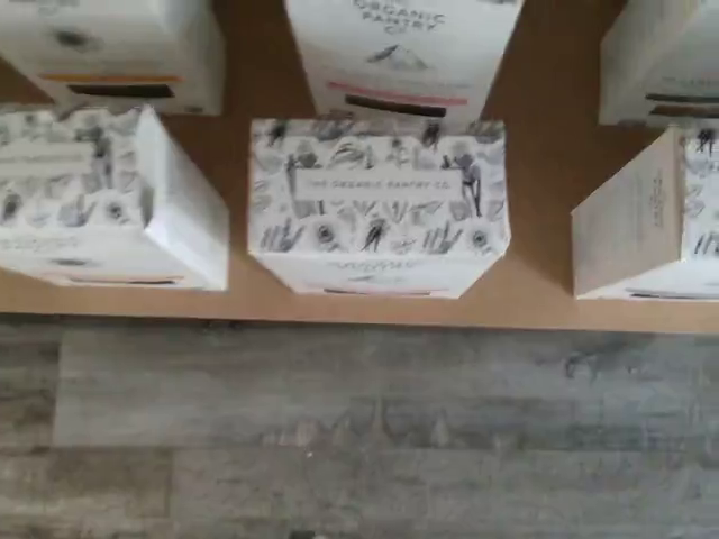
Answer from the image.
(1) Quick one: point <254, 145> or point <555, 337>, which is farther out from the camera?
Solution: point <555, 337>
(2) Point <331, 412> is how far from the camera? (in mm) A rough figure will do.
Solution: 546
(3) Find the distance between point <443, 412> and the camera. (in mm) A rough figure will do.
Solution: 545
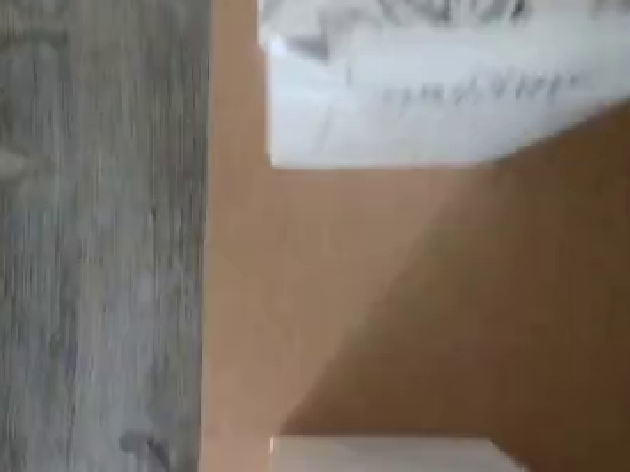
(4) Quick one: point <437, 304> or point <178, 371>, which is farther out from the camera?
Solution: point <178, 371>
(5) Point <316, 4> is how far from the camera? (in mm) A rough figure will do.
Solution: 139
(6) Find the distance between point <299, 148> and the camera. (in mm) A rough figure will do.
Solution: 267
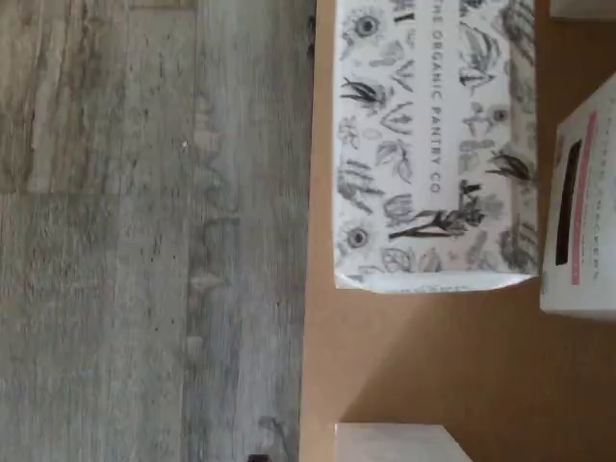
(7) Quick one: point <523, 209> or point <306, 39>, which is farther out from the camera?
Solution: point <306, 39>
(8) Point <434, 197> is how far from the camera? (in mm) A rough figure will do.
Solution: 182
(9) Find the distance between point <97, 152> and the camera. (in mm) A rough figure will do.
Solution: 448
